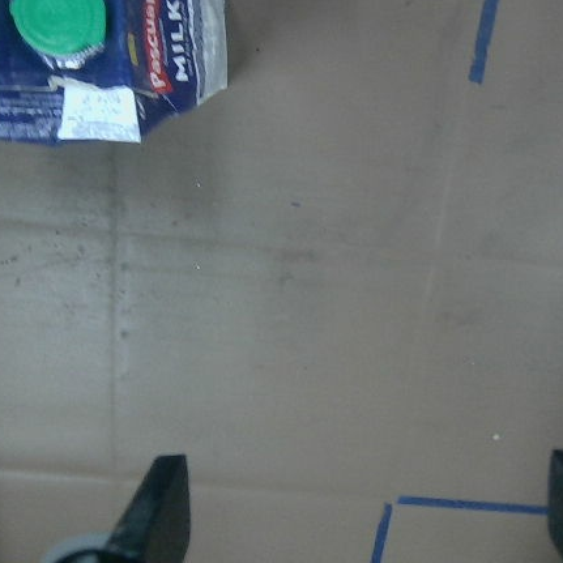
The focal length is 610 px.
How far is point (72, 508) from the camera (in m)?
0.540
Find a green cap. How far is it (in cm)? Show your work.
Location: (58, 8)
Edge pixels: (11, 13), (105, 13)
Size in pixels = 105 - 11 = 94 px
Real size ≈ 3.4 cm
Distance from the camera = focal length * real size / size in pixels = 610 * 3.4 / 94 = 22.1 cm
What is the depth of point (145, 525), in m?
0.116
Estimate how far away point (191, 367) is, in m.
0.491
